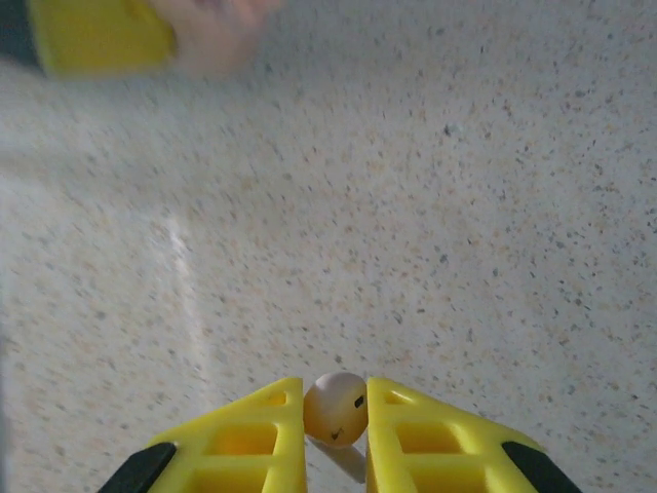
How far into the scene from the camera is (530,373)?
191 mm

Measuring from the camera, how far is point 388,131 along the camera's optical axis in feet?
0.744

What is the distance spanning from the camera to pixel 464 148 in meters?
0.219

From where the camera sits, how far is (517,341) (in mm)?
194

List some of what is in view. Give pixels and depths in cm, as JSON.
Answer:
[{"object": "pale pink-white earbud", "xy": [335, 408], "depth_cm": 8.5}]

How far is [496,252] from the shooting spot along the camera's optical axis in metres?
0.205

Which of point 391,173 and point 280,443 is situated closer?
point 280,443

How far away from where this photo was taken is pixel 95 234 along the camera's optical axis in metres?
0.238

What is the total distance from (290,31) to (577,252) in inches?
8.25

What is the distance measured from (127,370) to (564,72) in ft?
0.953

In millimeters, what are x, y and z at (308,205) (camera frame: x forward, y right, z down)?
(224, -12, -25)

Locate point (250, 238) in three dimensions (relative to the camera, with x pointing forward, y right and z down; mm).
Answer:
(224, -44, -7)

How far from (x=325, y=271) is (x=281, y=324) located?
0.118 feet

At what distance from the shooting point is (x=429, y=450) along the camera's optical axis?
72 mm

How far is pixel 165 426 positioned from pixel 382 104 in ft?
0.696

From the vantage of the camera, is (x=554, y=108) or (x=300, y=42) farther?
(x=300, y=42)

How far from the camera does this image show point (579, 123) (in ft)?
0.699
